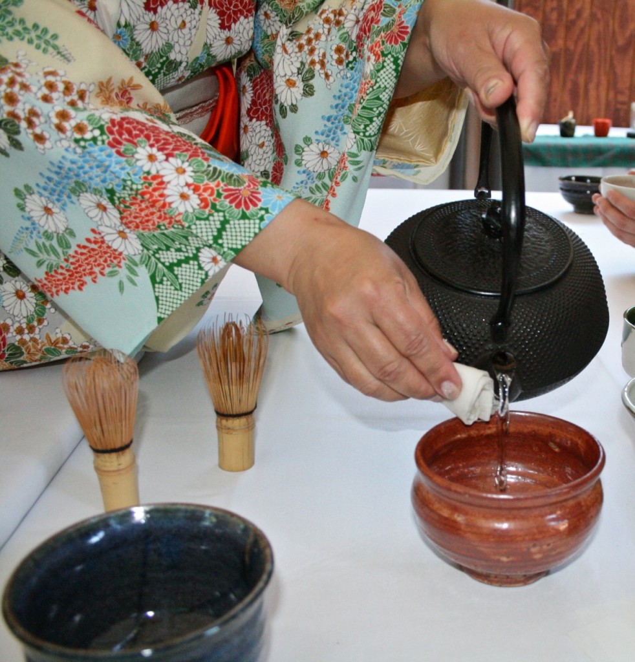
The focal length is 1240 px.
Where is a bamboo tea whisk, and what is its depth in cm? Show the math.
Pixel: (107, 419)
Edges: (97, 352), (121, 507)
Span in pixels = √((121 - 97)² + (507 - 352)²) = 157 px
Actual span ≈ 11.1 cm
Distance = focal length × actual span / span in pixels = 1240 × 11.1 / 157 = 87.7 cm
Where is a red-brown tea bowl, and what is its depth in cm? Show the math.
Pixel: (517, 511)
Edges: (412, 501), (601, 490)
Span in pixels = √((601 - 412)² + (501 - 490)²) = 189 px
Actual span ≈ 12.3 cm
Distance = focal length × actual span / span in pixels = 1240 × 12.3 / 189 = 80.7 cm
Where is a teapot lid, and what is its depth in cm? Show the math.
Pixel: (480, 247)
Edges: (410, 239), (572, 257)
Span in pixels = √((572 - 410)² + (257 - 239)²) = 163 px
Actual span ≈ 12.1 cm
Distance = focal length × actual span / span in pixels = 1240 × 12.1 / 163 = 92.0 cm
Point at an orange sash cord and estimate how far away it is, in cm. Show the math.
Pixel: (224, 115)
Edges: (224, 155), (227, 62)
Span in pixels = √((227 - 224)² + (155 - 62)²) = 93 px
Actual span ≈ 9.4 cm
Distance = focal length × actual span / span in pixels = 1240 × 9.4 / 93 = 125.3 cm
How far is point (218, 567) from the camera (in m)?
0.73
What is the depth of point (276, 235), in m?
0.91
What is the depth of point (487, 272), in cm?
89.3
